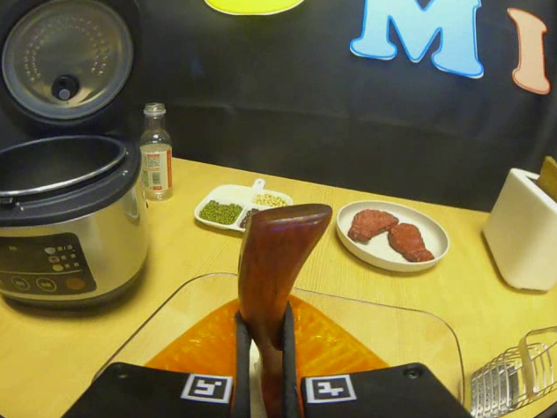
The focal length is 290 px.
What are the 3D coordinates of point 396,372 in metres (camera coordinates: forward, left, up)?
(0.070, -0.038, -0.060)

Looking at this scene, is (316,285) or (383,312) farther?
(316,285)

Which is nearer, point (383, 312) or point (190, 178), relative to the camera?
point (383, 312)

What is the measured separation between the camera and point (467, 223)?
0.506m

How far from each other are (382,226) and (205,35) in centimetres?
63.3

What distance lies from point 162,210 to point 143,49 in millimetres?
521

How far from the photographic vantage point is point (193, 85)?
628mm

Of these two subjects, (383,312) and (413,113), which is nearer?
(383,312)

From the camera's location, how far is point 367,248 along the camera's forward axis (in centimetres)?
41.9

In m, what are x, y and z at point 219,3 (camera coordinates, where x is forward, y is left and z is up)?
(0.505, 0.142, 0.564)

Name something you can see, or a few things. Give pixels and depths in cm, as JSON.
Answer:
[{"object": "wooden spoon", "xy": [274, 272], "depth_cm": 10.1}]

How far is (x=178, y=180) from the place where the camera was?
1.919ft

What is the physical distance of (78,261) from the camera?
197 millimetres

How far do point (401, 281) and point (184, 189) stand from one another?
44.3 cm

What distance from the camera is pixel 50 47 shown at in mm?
197

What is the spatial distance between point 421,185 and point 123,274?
713 mm

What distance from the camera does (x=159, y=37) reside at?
562mm

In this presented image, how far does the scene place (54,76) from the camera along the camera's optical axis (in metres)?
0.230
